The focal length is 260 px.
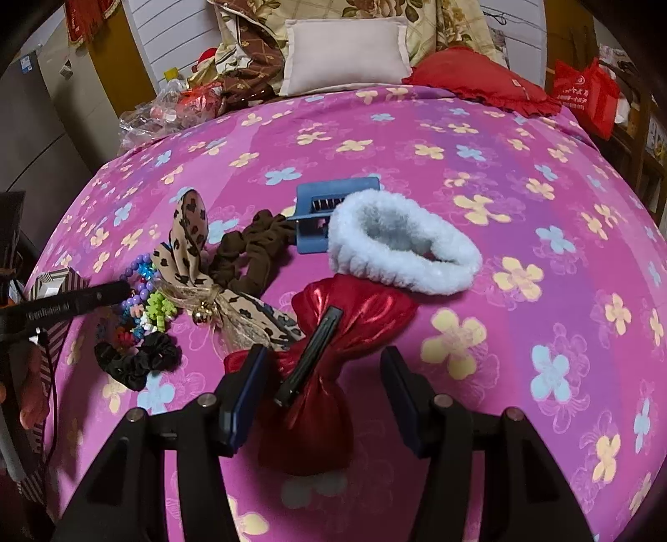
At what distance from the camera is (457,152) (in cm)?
23.3

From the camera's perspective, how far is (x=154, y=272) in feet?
0.62

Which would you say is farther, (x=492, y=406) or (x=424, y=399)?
(x=492, y=406)

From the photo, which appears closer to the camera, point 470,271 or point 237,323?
point 470,271

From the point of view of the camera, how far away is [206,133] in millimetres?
447

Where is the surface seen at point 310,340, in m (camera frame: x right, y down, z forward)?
(-0.005, 0.025, 0.111)

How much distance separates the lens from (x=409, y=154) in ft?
0.79

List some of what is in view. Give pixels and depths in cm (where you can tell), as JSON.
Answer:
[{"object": "pink flowered sheet", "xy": [417, 136], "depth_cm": 26.4}, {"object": "black scrunchie", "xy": [138, 359], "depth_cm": 13.7}, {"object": "brown scrunchie", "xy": [254, 250], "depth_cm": 16.1}, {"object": "shiny red bow", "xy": [328, 363], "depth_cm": 10.9}, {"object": "white fluffy headband", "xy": [401, 246]}]

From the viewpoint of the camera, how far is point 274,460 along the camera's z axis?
0.306 feet

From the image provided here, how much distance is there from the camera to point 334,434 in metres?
0.09

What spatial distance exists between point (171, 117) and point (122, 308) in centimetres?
86.6

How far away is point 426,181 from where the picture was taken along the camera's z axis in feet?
0.68

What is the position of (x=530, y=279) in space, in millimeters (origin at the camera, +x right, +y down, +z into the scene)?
(145, -4, 133)

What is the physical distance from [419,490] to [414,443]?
5.5 centimetres

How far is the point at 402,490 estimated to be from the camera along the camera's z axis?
0.09m

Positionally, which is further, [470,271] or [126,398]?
[126,398]

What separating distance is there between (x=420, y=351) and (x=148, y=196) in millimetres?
409

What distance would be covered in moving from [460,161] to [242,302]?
256mm
